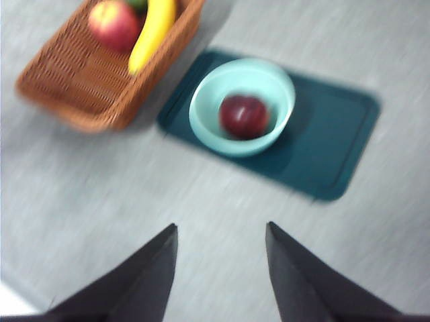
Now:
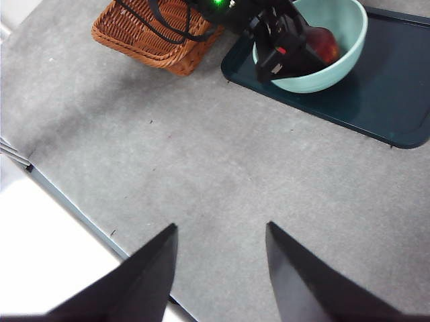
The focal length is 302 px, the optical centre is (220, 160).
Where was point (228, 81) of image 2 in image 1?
[164, 136]
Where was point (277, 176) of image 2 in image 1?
[216, 233]
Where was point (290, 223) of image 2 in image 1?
[231, 280]
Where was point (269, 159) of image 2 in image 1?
[208, 215]
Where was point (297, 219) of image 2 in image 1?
[237, 276]
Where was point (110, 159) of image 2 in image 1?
[43, 223]
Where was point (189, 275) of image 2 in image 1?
out of view
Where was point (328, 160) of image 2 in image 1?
[262, 215]
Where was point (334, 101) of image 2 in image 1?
[263, 157]
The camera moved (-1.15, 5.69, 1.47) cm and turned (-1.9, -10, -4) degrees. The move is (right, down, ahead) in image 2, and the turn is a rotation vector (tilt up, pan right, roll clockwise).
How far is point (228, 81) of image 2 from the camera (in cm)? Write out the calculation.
Match in image 1: (164, 136)
Lens distortion: small
Corrected for the turn = (164, 136) rotated by (1.9, 10, 4) degrees = (219, 124)
Shift in y = 124 - 81 = 43 px
Pixels from centre = 124 - 160 = -36 px
Depth = (focal length × move down - pixels from centre × move ahead) / shift = (302 × 5.69 - (-36) × 1.47) / 43 = (1718.38 - (-52.92)) / 43 = 1771.3 / 43 = 41.2 cm
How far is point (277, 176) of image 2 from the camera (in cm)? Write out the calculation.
Match in image 1: (216, 233)
Lens distortion: small
Corrected for the turn = (216, 233) rotated by (1.9, 10, 4) degrees = (264, 225)
Shift in y = 225 - 176 = 49 px
Pixels from centre = 225 - 160 = 65 px
Depth = (focal length × move down - pixels from centre × move ahead) / shift = (302 × 5.69 - 65 × 1.47) / 49 = (1718.38 - 95.55) / 49 = 1622.83 / 49 = 33.1 cm
